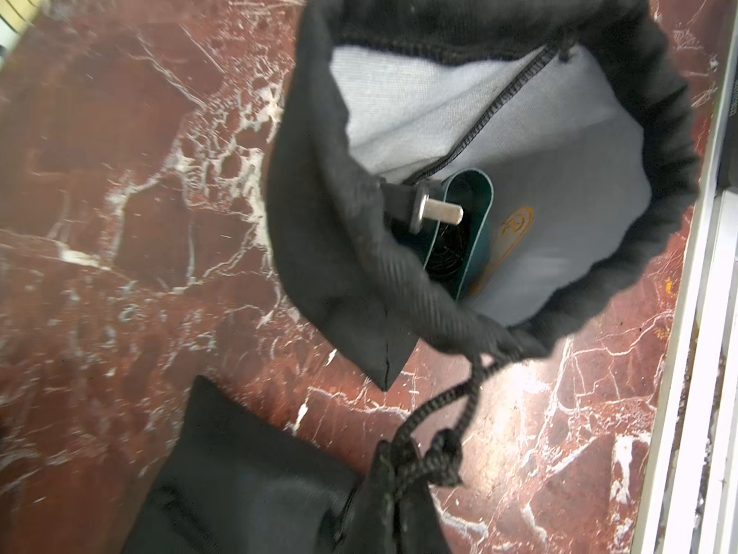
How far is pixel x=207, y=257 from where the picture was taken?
30.0 cm
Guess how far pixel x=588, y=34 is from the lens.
10.8 cm
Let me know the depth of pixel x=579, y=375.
27.2 cm
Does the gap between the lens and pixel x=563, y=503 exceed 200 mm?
Yes
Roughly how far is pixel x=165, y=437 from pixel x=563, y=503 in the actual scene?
34.6 cm
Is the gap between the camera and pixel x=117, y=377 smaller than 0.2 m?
No
